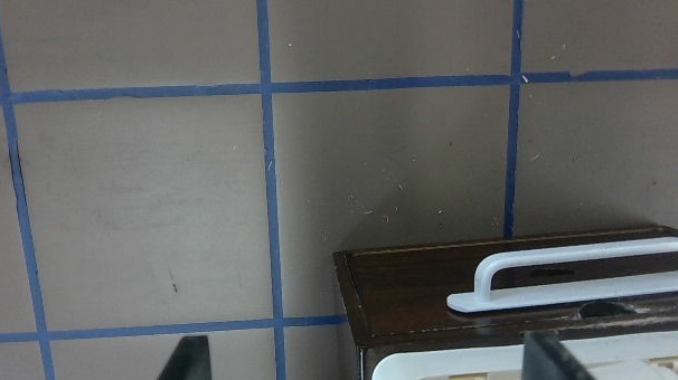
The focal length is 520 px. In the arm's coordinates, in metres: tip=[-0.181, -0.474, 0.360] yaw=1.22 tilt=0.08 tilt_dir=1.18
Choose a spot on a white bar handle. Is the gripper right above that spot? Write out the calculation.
White bar handle: at (485, 298)
Where the gripper would land: (320, 176)
Error right in the picture ≈ 0.107 m
Error up in the picture ≈ -0.065 m
Picture right, in the arm's axes = (cos(yaw), sin(yaw)) = (cos(1.22), sin(1.22)) = (0.344, 0.939)
Picture up, in the arm's axes = (-sin(yaw), cos(yaw)) = (-0.939, 0.344)
Move = error right × picture right + error up × picture up = 0.107 × (0.344, 0.939) + (-0.065) × (-0.939, 0.344) = (0.098, 0.078) m
Goal = tip + move = (-0.181, -0.474) + (0.098, 0.078) = (-0.083, -0.396) m
Length of the move = √(0.098² + 0.078²) = 0.125 m
Lined up (within 0.02 m)? 0.125 ≥ 0.02, so no
